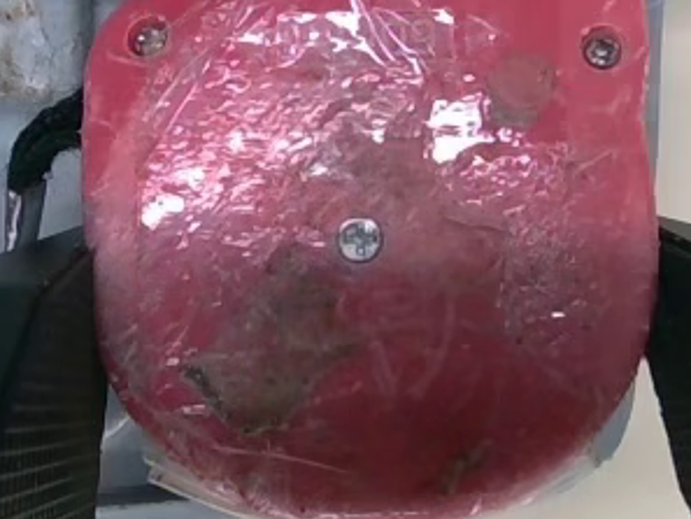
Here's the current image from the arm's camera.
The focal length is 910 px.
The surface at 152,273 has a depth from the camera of 90 mm.
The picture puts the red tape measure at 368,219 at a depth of 90 mm.
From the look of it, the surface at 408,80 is 90 mm from the camera.
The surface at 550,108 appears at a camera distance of 91 mm.
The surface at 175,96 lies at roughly 90 mm from the camera.
